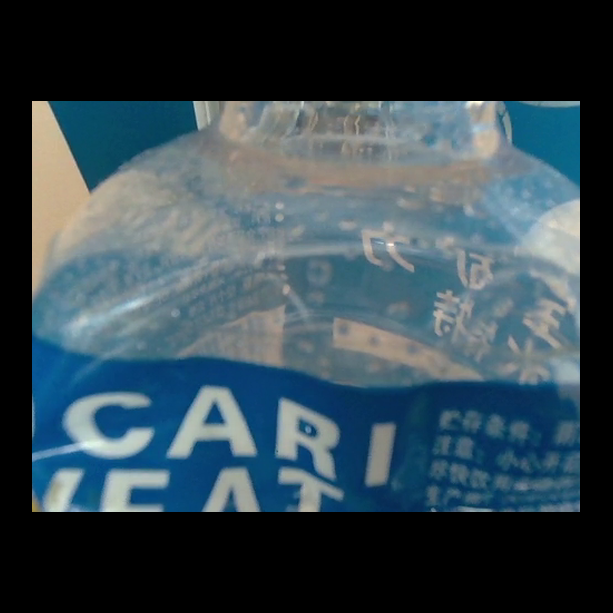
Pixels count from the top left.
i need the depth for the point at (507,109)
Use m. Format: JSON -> {"result_m": 0.243}
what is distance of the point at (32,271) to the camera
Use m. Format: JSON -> {"result_m": 0.268}
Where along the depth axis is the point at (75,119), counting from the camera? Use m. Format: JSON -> {"result_m": 0.248}
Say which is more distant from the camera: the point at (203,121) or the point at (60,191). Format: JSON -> {"result": "point at (203,121)"}
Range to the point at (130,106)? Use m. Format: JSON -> {"result_m": 0.274}
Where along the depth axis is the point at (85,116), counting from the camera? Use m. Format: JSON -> {"result_m": 0.252}
